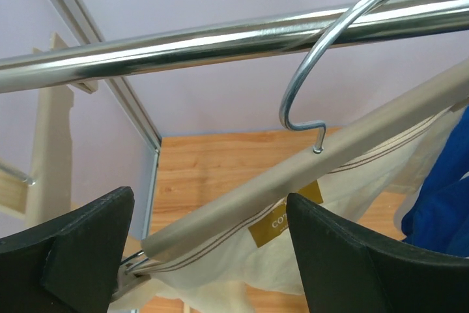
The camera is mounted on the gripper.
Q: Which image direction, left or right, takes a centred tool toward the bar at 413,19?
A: right
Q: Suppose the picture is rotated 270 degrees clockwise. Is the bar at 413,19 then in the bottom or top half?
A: top
